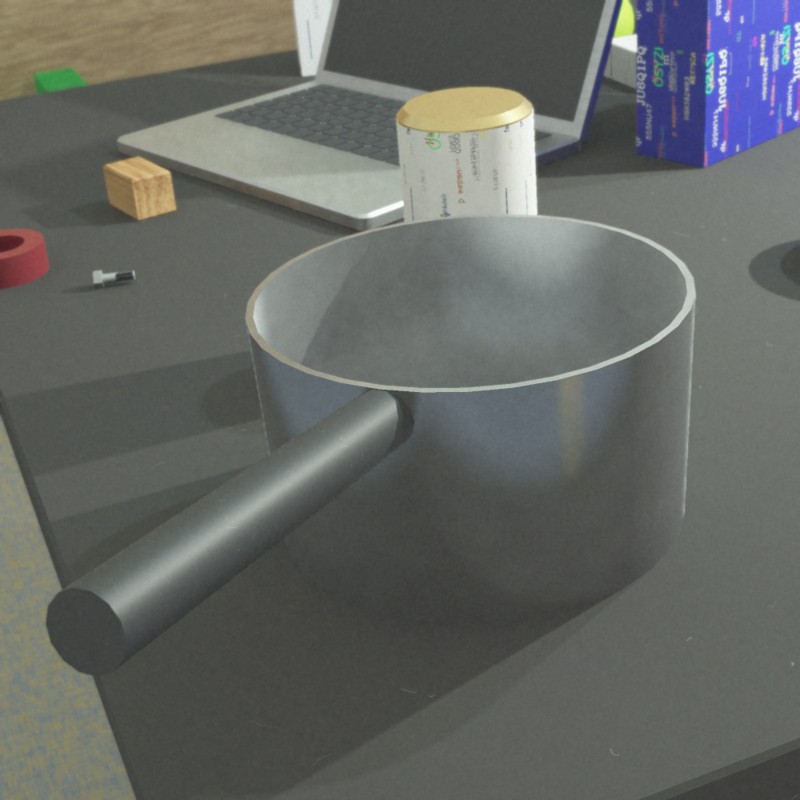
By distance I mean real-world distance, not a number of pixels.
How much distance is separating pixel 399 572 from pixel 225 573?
0.491ft

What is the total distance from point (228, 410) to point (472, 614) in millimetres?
213

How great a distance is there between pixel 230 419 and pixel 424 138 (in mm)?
161

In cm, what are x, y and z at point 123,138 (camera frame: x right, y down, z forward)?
(-21.4, -20.2, 105.8)

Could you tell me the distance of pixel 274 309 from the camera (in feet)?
1.809

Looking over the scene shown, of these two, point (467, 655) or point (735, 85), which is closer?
point (467, 655)

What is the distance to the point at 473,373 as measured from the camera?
2.056ft

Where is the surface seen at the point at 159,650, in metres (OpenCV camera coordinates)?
(-0.087, 0.090, 0.493)

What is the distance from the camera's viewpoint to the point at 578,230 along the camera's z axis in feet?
1.900

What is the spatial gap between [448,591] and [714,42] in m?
0.534

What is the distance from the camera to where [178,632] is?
502 mm

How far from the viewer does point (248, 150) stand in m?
1.004

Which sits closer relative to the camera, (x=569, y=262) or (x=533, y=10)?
(x=569, y=262)

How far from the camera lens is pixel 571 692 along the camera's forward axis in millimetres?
455

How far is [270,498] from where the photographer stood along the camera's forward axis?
1.215ft

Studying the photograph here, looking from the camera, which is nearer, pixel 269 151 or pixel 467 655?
pixel 467 655

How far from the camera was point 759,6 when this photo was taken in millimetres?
910
